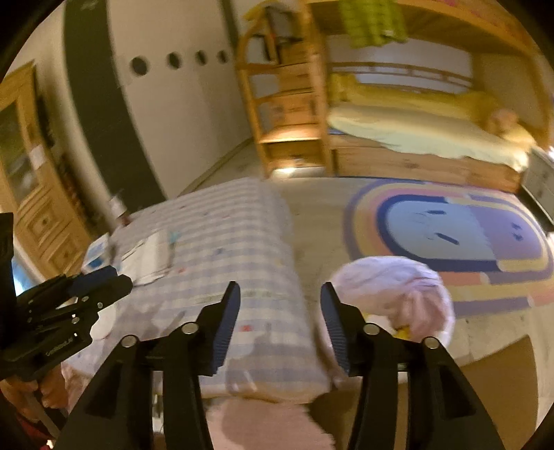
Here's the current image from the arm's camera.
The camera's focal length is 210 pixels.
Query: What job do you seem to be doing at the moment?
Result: I seem to be tidying up or sorting items around the table and the white tub, though I can't be sure.
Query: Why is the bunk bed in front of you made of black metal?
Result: It isn't; it looks like light brown wood.
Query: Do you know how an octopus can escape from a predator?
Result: An octopus can squirt a cloud of ink to hide itself while it jets away.
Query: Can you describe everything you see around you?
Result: I'm in a bedroom with a wooden bunk bed at the back, with drawers stacked beside it like steps, and a colorful curved-stripe rug on the floor. In front of me is a table with a checked cloth and a few items on it, next to a round white tub. Black gripper fingers reach in from the bottom, and another black gripper is at the left.
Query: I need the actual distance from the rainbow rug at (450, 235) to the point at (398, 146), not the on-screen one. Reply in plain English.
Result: 0.582 meters or so.
